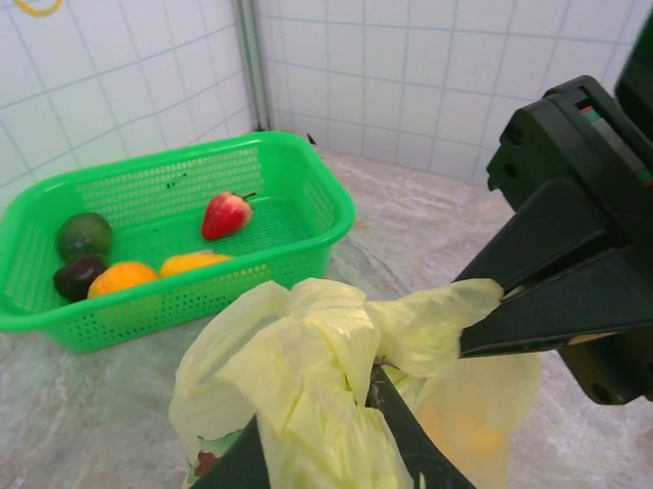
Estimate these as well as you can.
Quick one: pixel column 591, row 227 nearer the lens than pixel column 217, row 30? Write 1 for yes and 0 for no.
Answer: 1
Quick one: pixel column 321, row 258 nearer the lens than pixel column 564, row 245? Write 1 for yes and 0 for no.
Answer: 0
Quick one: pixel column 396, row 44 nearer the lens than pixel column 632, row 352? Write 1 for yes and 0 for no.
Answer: 0
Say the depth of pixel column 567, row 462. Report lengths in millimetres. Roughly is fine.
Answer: 327 millimeters.
